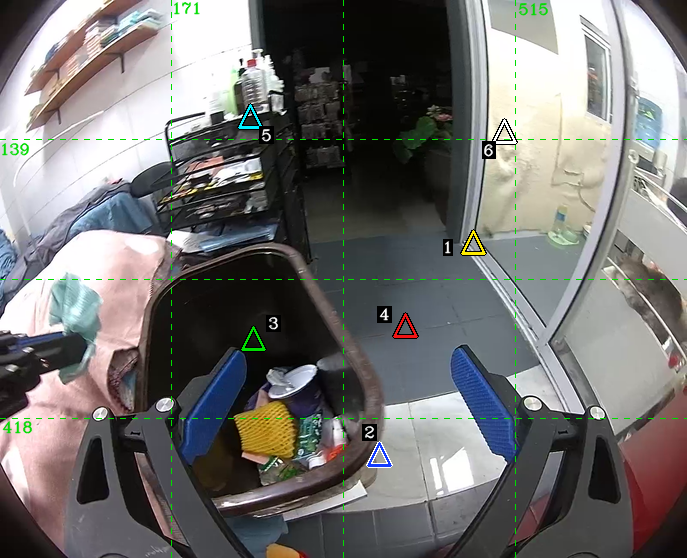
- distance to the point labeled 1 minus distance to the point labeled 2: 75.5 centimetres
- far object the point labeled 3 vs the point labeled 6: the point labeled 6
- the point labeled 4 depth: 106.5 centimetres
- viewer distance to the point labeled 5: 59.6 centimetres
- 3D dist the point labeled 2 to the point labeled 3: 53.7 centimetres
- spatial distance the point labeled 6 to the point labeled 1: 66.9 centimetres
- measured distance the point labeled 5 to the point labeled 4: 94.2 centimetres
